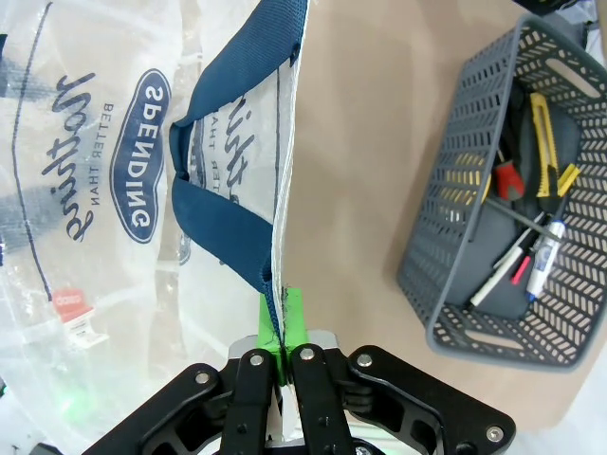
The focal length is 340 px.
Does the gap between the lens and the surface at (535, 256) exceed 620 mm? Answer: no
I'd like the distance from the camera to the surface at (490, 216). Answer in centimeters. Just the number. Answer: 36.6
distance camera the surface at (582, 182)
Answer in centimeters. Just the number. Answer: 32.3
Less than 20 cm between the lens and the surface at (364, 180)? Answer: no
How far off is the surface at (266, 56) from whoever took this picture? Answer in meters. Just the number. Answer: 0.117
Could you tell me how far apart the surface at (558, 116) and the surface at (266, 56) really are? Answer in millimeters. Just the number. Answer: 393
